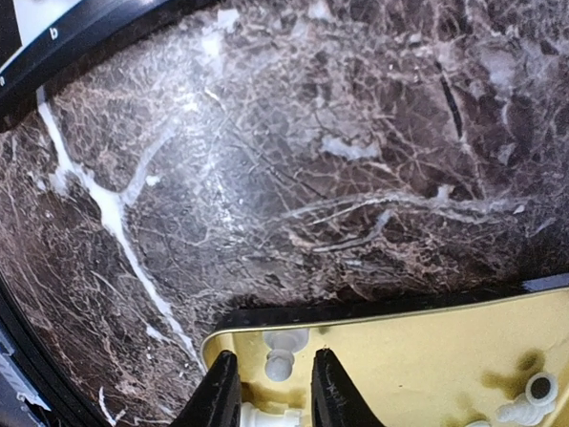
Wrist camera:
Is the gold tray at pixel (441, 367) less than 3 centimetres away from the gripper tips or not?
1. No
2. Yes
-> 1. No
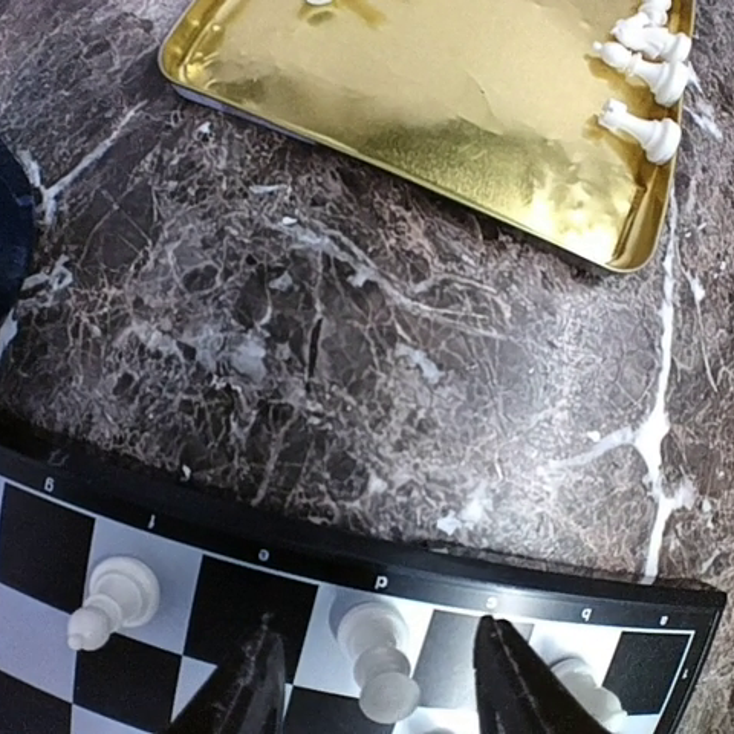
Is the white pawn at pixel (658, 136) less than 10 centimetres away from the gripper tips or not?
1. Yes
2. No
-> 2. No
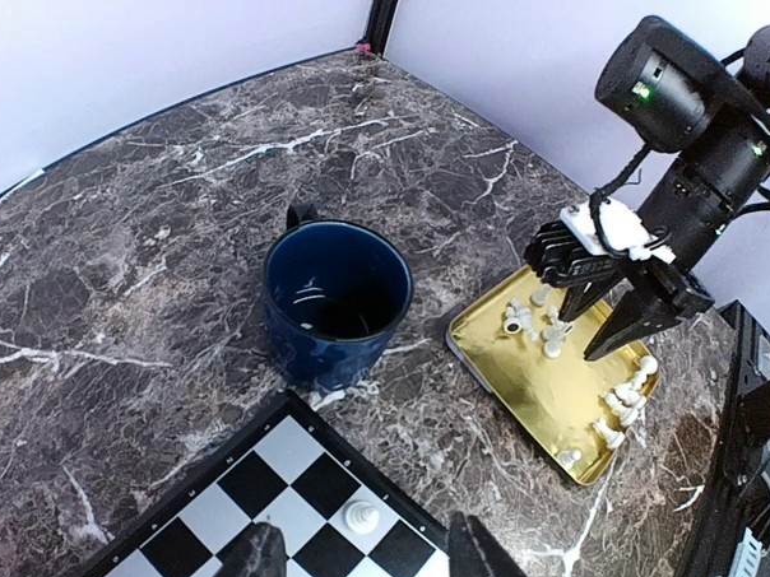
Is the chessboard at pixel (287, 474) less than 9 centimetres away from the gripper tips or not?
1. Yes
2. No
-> 2. No
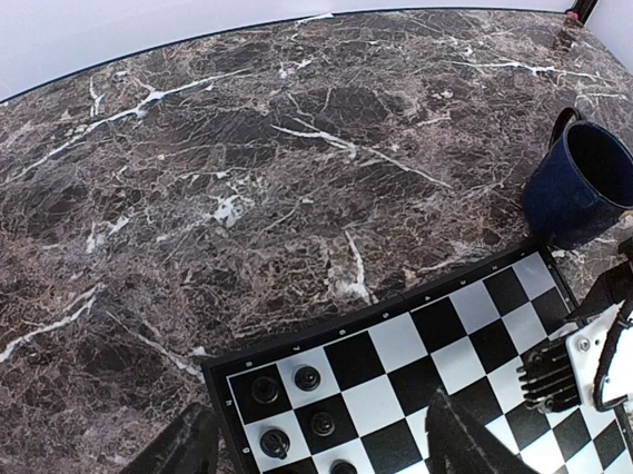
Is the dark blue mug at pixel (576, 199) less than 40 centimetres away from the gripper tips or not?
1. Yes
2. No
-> 1. Yes
